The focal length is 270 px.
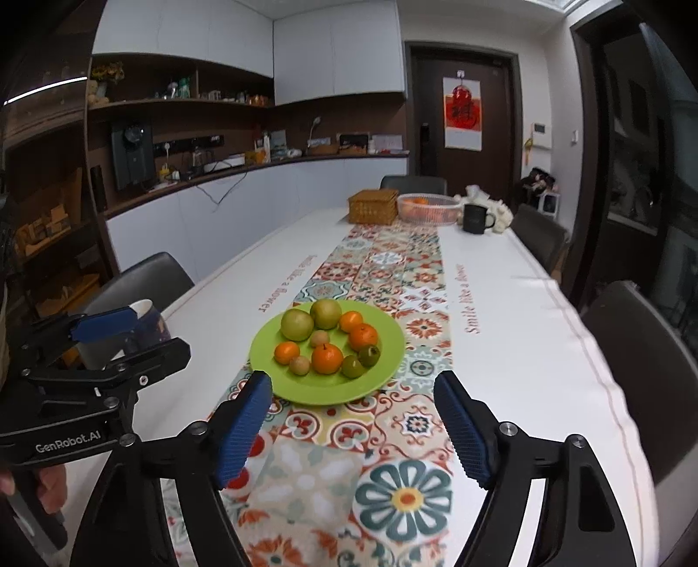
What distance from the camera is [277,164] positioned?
1.681 metres

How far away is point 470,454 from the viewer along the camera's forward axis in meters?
0.073

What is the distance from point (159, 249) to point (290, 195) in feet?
4.045

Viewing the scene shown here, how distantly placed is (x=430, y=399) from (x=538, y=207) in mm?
2012

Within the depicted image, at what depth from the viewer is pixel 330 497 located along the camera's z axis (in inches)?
7.94

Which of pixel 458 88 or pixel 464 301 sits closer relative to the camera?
pixel 464 301

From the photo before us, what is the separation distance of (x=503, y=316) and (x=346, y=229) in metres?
0.621

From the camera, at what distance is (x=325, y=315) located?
39.6 cm

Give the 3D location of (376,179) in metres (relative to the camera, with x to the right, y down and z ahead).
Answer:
(0.173, -0.890, 1.834)

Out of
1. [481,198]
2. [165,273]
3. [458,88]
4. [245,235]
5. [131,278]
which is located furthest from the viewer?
[458,88]

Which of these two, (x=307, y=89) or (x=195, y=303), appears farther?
(x=307, y=89)

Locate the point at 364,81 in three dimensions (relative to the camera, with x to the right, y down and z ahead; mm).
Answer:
(83, -1548, 1438)

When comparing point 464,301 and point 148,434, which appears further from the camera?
point 464,301

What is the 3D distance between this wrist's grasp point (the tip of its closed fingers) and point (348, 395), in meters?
0.175

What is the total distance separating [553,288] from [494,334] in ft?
0.922

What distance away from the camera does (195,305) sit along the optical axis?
0.515 meters

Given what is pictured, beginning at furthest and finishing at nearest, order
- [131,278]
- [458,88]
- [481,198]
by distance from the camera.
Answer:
[458,88] > [481,198] > [131,278]

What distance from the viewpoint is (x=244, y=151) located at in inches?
73.59

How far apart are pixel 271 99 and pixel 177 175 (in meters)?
1.230

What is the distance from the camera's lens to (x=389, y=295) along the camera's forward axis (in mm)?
512

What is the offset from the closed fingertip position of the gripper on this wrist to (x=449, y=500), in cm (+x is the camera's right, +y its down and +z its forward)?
(8.9, 15.1, 5.9)

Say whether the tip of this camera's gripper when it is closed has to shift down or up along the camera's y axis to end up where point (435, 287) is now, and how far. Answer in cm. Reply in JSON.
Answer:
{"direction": "up", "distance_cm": 6.3}

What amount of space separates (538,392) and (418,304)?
0.264m

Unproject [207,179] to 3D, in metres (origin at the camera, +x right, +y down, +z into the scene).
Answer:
(-0.725, -0.601, 1.101)

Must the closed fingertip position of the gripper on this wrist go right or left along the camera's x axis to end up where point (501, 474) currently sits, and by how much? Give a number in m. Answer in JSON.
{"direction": "right", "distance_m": 0.039}

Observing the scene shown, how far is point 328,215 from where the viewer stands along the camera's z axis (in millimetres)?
1097

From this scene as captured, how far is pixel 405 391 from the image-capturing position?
1.031ft
